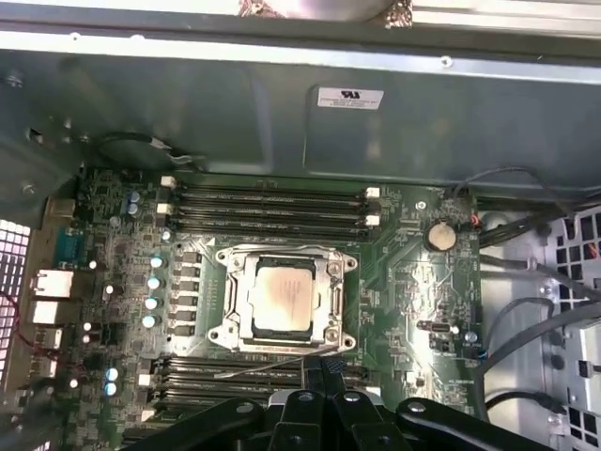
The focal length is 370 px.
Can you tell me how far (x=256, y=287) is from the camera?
0.264 metres

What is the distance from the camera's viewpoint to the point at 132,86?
178 mm

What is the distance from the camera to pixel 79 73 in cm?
16.4

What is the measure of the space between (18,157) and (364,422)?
0.211 metres

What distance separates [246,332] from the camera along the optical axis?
0.258 m

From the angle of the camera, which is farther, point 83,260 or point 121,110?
point 83,260

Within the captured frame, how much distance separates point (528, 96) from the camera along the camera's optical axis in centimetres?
16.2

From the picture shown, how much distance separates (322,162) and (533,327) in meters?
0.165

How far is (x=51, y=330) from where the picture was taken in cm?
24.7

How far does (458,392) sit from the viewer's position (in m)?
0.259

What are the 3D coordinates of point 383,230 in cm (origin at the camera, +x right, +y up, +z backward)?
(6.4, 0.0, -28.1)

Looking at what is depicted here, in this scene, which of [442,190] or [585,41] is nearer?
[585,41]

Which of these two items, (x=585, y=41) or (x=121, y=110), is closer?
(x=585, y=41)

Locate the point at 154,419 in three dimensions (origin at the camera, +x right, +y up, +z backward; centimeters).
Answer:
(-9.5, -12.4, -24.3)

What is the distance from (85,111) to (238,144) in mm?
88

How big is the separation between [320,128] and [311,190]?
3.04 inches

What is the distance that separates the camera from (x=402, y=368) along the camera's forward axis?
0.262m

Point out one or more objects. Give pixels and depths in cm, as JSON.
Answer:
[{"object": "green motherboard", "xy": [404, 283], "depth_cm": 27.4}, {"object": "cpu", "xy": [284, 296], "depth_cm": 26.2}]
